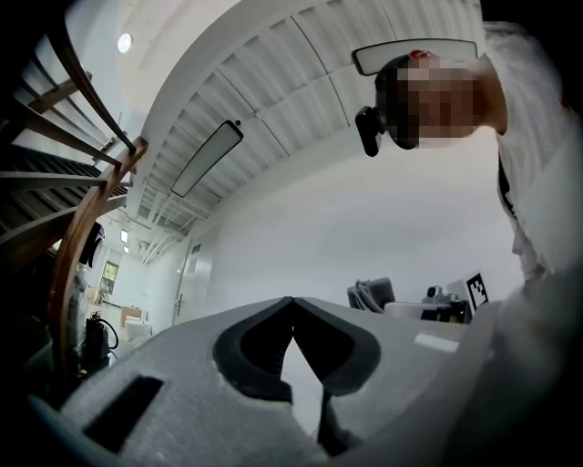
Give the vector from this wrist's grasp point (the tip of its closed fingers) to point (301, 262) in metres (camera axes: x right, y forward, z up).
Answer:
(0.049, 0.703, -0.138)

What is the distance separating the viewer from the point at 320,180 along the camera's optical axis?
1029mm

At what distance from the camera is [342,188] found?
2.906ft

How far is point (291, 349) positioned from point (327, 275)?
45.6cm

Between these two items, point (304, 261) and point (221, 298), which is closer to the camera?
point (304, 261)

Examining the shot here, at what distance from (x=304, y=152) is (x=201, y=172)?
1.104 meters

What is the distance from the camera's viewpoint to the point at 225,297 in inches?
40.55

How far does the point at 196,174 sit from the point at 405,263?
1862mm

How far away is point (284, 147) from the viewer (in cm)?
140.5

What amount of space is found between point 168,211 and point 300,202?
2276 mm

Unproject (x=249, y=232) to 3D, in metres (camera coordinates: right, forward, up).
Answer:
(-0.389, 1.227, -0.016)

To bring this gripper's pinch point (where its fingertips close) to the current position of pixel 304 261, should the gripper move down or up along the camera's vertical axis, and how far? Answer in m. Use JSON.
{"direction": "down", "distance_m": 0.131}

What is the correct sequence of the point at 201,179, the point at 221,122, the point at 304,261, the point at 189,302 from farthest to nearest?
the point at 201,179, the point at 189,302, the point at 221,122, the point at 304,261

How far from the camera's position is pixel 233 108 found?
100.3cm

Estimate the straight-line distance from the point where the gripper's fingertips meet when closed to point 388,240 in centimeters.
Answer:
67.9

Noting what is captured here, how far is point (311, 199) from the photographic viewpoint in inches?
38.91

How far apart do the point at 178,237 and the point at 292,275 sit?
2946 mm

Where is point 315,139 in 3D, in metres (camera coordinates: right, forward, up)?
(0.259, 1.318, 0.988)

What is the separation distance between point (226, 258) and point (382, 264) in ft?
4.168

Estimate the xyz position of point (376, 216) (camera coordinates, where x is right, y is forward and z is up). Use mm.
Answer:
(464, 680, 75)

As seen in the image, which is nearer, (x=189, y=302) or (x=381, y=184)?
(x=381, y=184)

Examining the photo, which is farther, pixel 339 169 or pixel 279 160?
pixel 279 160

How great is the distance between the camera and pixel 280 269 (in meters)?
0.871

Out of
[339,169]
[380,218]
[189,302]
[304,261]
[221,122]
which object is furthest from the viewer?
[189,302]

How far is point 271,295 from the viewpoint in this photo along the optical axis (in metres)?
0.822

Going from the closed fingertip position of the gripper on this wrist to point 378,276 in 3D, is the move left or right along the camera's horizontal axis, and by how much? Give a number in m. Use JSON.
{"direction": "right", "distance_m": 0.395}

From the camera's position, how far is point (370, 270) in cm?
59.1
